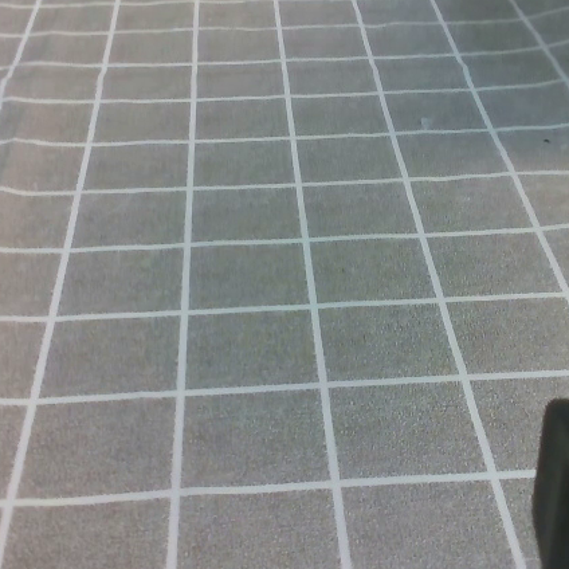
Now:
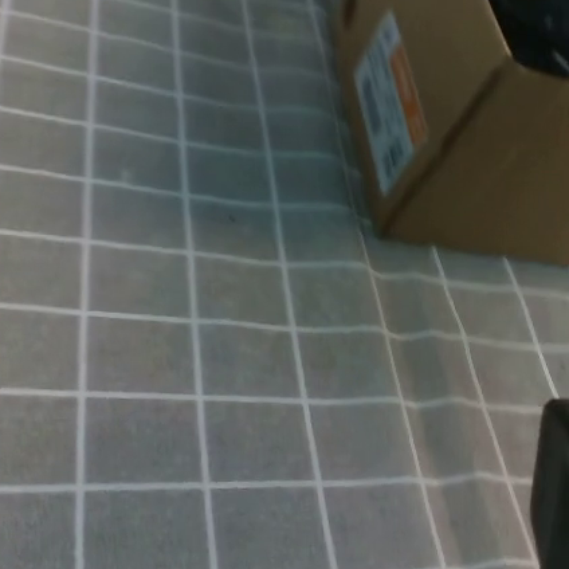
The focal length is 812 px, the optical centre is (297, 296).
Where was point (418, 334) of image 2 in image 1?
out of view
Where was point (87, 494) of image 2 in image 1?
[477, 387]
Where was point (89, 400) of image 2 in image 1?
[449, 305]
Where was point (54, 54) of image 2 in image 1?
[333, 48]
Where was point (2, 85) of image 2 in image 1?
[294, 80]
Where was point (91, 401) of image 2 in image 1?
[452, 306]
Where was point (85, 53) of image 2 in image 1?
[359, 42]
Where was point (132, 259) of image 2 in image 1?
[454, 186]
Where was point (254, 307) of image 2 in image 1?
out of view
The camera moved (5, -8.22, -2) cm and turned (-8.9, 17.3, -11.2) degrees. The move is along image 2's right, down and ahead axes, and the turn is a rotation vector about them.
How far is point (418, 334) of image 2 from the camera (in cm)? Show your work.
In image 1: out of view, so can't triangulate
Estimated depth ≈ 40.4 cm
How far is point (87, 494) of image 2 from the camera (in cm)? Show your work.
In image 1: (477, 387)
Lens distortion: small
With the camera's turn undone = (477, 387) rotated by (8.9, -17.3, 11.2) degrees = (221, 268)
Disparity in y = 268 - 494 = -226 px
Pixels from centre = 268 - 296 = -28 px
Depth = (focal length * move down - pixels from centre * move ahead) / disparity = (812 * (-8.22) - (-28) * (-2)) / (-226) = (-6674.64 - 56) / (-226) = -6730.64 / (-226) = 29.8 cm
